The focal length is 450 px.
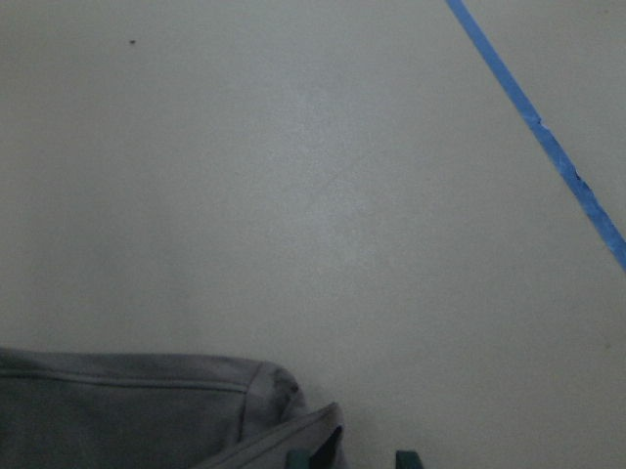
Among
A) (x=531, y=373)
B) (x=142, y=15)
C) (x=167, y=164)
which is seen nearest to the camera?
(x=531, y=373)

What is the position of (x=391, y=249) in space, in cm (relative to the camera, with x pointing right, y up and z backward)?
(4.0, -0.9, -23.6)

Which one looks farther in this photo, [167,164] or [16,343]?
[167,164]

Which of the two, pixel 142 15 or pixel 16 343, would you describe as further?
pixel 142 15

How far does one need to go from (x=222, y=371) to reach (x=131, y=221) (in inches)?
3.81

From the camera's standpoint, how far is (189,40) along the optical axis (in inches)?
11.87

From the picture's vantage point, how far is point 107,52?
0.298 meters

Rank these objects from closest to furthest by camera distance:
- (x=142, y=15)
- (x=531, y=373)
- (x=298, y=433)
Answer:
(x=298, y=433)
(x=531, y=373)
(x=142, y=15)

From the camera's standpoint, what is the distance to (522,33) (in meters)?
0.299

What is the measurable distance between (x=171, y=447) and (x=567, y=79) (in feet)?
0.995

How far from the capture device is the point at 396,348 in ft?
0.704

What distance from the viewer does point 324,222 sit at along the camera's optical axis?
0.797ft

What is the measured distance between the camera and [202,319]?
222 millimetres

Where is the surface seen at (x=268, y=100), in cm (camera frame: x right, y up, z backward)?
(-2.8, 8.2, -27.9)

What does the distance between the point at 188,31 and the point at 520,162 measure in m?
0.229

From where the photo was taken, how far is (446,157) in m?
0.259

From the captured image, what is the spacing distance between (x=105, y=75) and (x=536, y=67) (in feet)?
0.902

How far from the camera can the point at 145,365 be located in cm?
21.3

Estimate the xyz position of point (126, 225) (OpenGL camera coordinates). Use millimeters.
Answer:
(-101, 4, -244)

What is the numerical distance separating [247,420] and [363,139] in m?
0.164

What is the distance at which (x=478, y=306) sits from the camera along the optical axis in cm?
22.2

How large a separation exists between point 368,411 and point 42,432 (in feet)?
0.478

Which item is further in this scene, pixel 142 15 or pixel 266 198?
pixel 142 15
